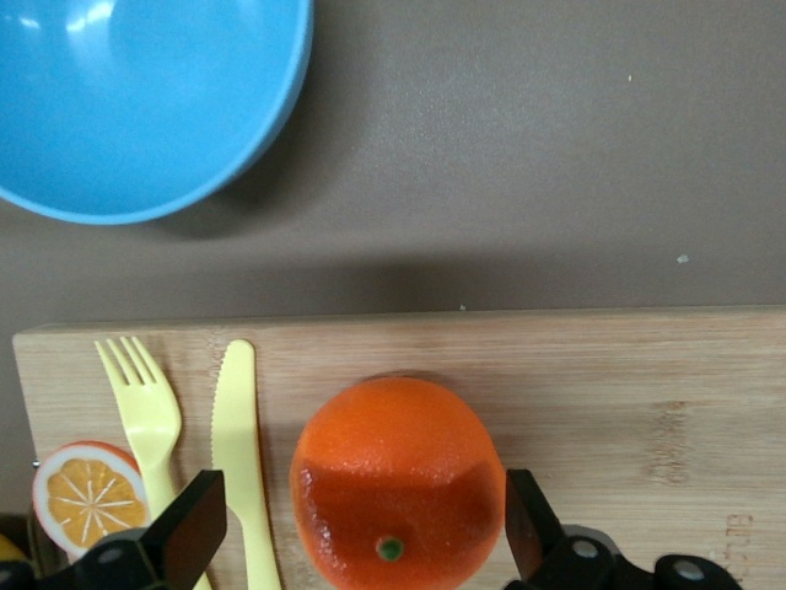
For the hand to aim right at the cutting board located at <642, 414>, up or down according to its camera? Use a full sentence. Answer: In this camera frame, the fingers aim at the cutting board once they move up.
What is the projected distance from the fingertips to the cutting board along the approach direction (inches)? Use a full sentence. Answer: Projected onto the approach axis, the distance from the fingertips to the cutting board comes to 1.0 inches.
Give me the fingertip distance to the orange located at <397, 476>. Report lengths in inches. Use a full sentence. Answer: The gap from the gripper tips to the orange located at <397, 476> is around 0.8 inches.
